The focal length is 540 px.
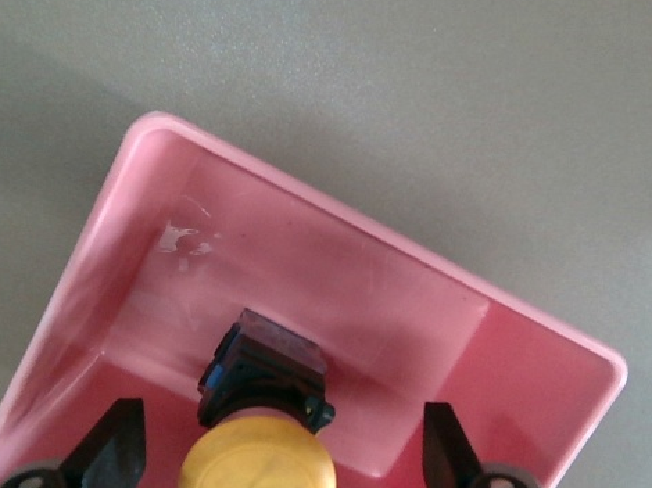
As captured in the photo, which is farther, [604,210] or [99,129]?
[604,210]

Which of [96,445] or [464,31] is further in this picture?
[464,31]

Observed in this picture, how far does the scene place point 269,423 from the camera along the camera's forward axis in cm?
13.3

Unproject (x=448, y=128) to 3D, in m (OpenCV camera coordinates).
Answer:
(0.045, -0.043, 0.197)

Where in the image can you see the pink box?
[361,230]

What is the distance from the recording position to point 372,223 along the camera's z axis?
134 millimetres

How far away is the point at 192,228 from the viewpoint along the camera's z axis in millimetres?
194

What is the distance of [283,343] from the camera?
187 millimetres

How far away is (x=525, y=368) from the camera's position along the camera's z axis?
17.8 cm

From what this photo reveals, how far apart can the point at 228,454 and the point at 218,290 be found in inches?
3.16

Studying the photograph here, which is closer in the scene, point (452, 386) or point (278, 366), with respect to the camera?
point (278, 366)

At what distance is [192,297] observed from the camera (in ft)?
0.656

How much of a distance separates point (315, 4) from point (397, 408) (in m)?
0.157

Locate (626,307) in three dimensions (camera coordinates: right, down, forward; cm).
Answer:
(12.3, 2.6, 22.0)

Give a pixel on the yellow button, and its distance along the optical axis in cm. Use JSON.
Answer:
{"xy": [258, 485], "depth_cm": 13.0}

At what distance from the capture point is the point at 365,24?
18.6cm

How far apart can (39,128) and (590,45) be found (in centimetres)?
20.0

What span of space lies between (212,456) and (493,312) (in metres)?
0.123

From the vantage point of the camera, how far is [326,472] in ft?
0.440
